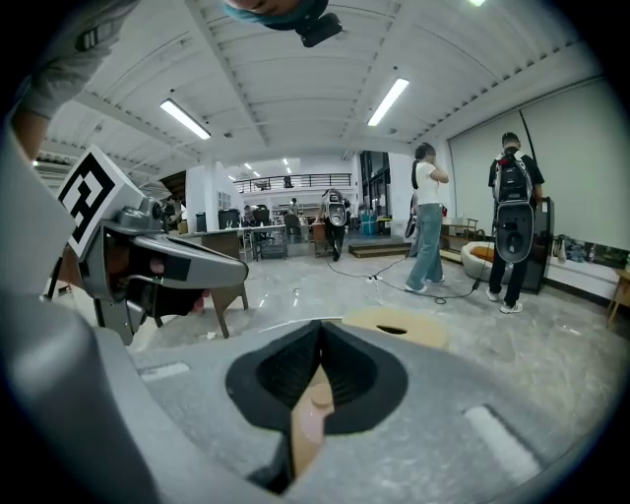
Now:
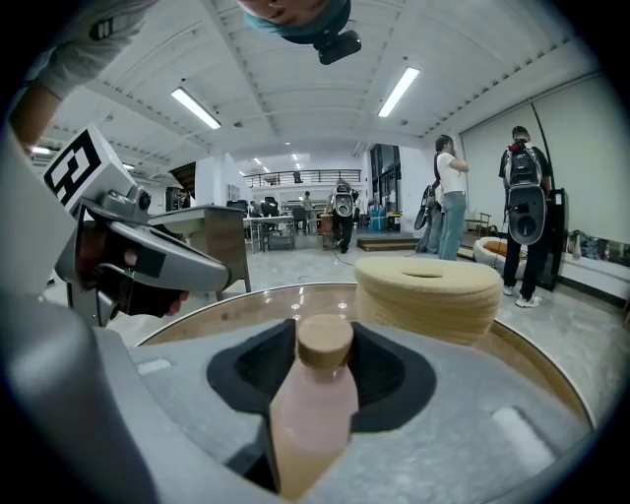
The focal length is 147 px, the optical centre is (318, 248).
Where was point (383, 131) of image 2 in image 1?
[372, 138]
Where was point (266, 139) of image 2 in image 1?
[256, 148]
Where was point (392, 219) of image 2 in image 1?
[382, 223]
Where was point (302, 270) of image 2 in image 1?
[296, 281]
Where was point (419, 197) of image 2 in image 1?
[408, 204]
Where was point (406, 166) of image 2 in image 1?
[395, 171]
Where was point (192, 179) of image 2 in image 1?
[182, 188]
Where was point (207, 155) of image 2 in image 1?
[197, 163]
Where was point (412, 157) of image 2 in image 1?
[402, 162]
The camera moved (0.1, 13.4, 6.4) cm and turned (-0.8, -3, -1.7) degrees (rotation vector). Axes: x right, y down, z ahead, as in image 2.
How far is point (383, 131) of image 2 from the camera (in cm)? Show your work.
Match in image 1: (372, 138)
Lens distortion: too large to triangulate
Depth by eye ≈ 312.6 cm
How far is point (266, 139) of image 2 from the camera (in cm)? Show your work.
Match in image 1: (256, 148)
Lens distortion: too large to triangulate
Depth by eye ≈ 319.4 cm
